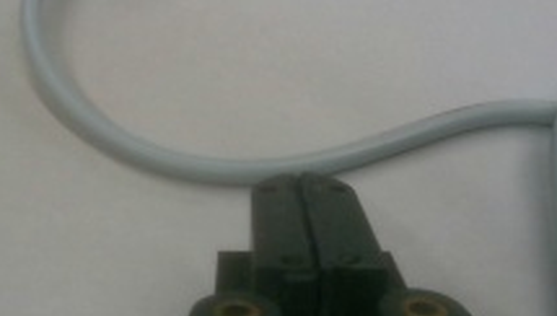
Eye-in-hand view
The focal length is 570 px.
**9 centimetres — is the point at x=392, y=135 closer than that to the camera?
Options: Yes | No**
No

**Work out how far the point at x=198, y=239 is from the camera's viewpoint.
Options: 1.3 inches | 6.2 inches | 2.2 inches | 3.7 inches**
6.2 inches

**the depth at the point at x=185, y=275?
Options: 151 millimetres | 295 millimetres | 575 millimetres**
151 millimetres

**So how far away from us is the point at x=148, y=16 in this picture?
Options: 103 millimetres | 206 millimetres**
206 millimetres

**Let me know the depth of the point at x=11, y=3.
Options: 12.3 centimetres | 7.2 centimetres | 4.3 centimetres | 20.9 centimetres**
20.9 centimetres

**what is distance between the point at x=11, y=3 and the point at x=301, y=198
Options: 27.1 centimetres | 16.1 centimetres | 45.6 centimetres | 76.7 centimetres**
16.1 centimetres

